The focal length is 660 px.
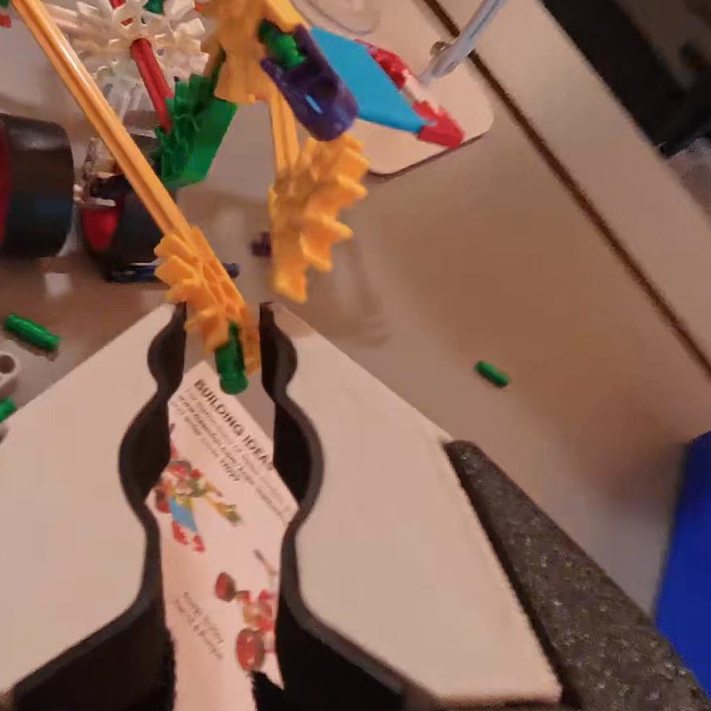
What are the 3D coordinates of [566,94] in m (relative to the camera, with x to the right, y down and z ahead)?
(0.154, -0.200, 0.559)

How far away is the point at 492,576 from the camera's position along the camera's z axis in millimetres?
78

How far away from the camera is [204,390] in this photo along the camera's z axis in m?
0.218

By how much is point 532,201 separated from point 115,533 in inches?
16.24

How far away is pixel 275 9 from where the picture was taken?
0.123m

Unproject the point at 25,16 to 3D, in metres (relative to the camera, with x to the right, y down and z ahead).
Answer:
(-0.079, -0.080, 0.146)

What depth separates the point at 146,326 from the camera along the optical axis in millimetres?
115

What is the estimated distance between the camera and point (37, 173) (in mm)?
179

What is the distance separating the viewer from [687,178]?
3.192m

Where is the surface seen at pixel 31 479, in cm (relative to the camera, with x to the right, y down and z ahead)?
(-4.3, 1.7, 7.9)

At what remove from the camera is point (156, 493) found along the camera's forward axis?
18.8 cm

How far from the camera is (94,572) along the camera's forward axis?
0.226ft

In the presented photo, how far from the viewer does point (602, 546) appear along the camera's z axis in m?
0.333
